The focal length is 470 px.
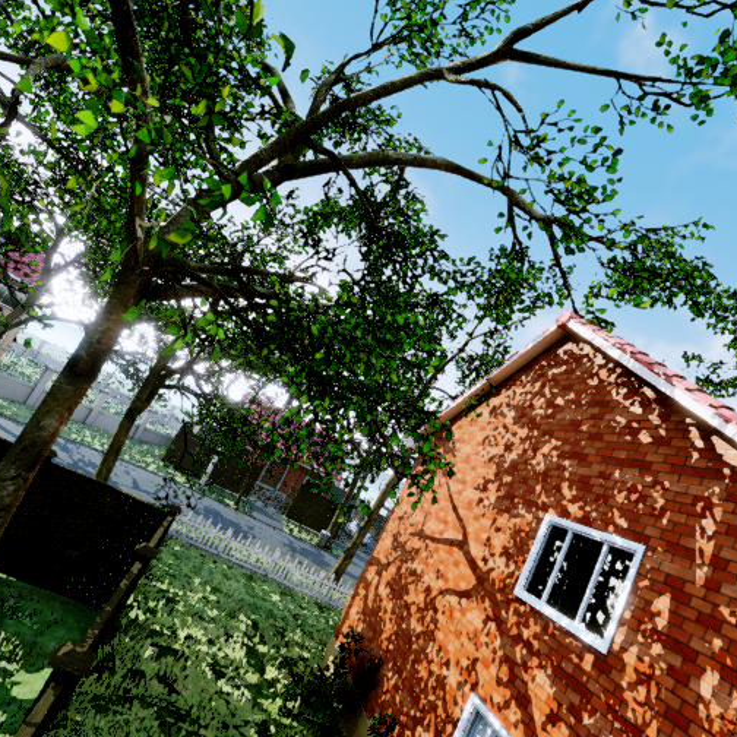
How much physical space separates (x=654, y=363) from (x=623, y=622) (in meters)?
3.74

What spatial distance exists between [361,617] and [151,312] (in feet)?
48.5

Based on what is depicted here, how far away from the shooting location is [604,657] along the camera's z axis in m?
5.48

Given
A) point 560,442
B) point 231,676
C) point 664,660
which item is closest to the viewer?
point 664,660

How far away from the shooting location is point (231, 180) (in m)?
7.95

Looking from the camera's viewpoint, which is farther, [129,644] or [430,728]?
[129,644]

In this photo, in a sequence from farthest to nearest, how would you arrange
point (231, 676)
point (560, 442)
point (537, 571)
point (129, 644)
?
point (231, 676) → point (129, 644) → point (560, 442) → point (537, 571)

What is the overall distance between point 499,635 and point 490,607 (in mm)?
543

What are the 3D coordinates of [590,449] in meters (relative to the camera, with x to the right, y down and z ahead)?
(3.66, 1.35, 7.58)

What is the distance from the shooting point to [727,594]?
4.67m

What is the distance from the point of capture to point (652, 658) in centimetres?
498

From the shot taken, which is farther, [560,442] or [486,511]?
[486,511]

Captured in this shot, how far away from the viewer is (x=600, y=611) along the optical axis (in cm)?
602

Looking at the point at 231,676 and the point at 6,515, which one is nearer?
the point at 6,515

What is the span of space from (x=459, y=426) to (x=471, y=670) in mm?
6153

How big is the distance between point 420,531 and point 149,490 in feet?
54.2

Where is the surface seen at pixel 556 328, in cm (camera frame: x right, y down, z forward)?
(405, -84, 1001)

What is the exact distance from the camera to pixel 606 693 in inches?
206

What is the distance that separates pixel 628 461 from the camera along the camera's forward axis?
6743 mm

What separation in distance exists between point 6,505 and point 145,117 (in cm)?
551

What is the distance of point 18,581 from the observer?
9681 millimetres

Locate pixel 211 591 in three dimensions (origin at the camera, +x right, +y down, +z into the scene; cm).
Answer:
(-465, 665, 1376)

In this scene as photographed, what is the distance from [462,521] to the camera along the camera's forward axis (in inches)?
390
